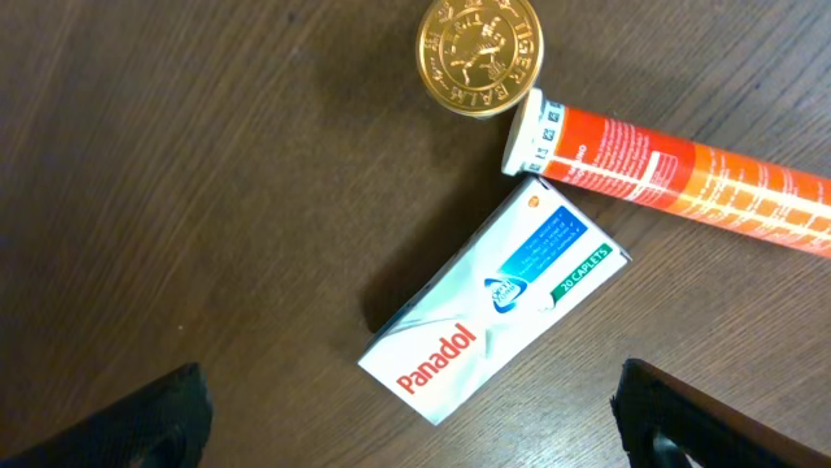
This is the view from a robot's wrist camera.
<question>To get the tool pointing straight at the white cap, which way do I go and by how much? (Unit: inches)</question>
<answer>Right 1.5 inches, then up 1.2 inches.</answer>
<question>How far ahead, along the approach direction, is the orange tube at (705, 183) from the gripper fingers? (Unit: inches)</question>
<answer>2.9 inches.</answer>
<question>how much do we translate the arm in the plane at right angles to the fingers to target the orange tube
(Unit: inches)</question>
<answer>Right 4.2 inches, then up 0.9 inches.</answer>
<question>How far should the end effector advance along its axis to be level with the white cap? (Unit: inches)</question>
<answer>3.4 inches.</answer>
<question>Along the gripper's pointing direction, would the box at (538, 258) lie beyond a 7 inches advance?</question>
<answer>Nope.</answer>
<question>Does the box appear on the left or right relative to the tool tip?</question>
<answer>Right.</answer>
